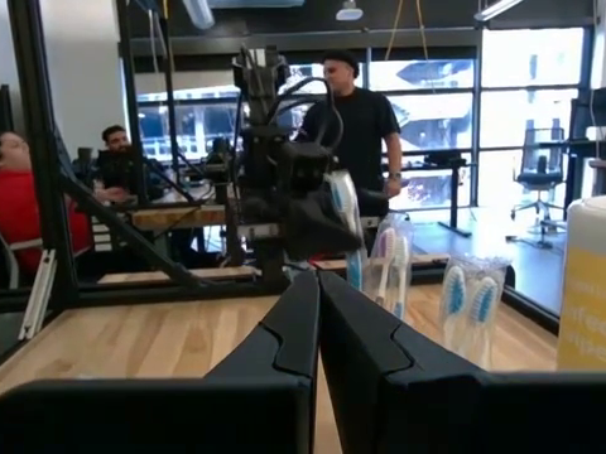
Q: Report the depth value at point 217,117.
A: That's 4.15 m.
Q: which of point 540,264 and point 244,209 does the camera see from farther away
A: Farther: point 540,264
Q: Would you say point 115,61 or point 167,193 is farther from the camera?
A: Looks like point 115,61.
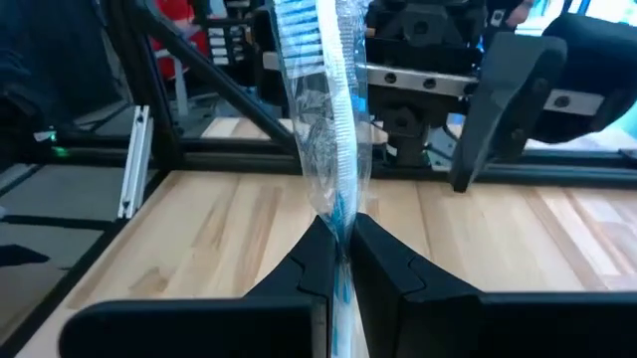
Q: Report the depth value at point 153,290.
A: That's 0.32 m.
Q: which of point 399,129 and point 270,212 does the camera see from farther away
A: Farther: point 270,212
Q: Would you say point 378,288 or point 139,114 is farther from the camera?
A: Looks like point 139,114.
